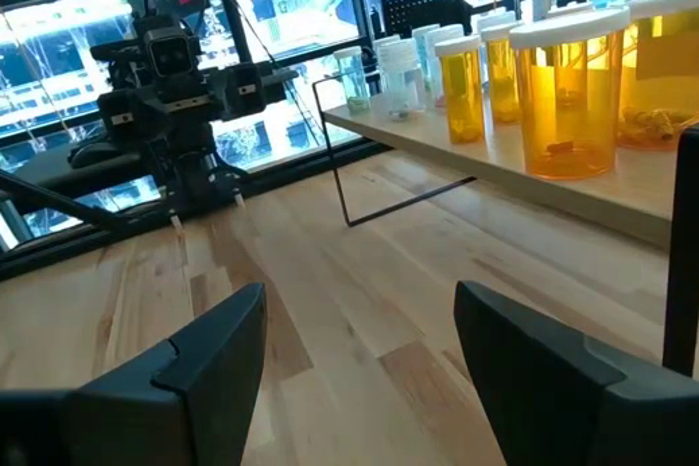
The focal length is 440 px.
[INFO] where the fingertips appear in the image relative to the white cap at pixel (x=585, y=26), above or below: Below
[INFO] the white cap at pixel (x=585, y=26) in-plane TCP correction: Right: 8.8 centimetres and up: 6.8 centimetres
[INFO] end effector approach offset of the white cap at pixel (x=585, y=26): 8.5 centimetres
